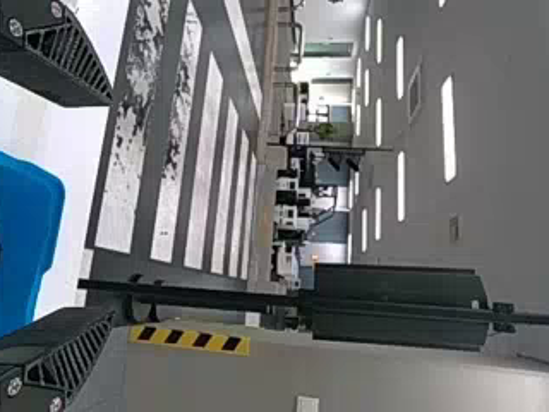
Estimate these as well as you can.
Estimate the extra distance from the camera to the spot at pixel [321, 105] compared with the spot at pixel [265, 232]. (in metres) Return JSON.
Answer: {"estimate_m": 2.59}
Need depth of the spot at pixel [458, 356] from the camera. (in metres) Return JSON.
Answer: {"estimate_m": 2.41}
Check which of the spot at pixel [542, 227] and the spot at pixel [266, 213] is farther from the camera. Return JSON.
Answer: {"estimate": "spot at pixel [266, 213]"}
